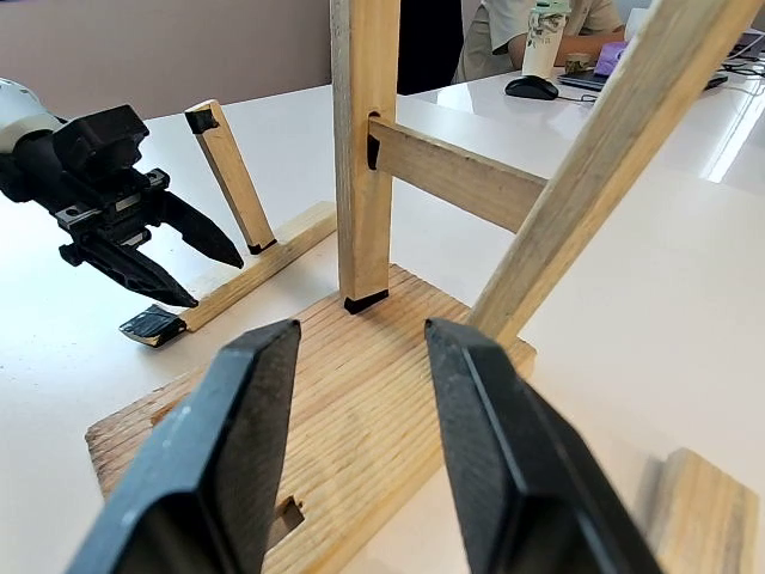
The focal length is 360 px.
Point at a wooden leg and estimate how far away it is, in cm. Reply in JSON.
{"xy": [686, 38], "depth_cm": 9.0}
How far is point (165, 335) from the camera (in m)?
0.264
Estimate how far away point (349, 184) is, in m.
0.209
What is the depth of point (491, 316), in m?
0.167
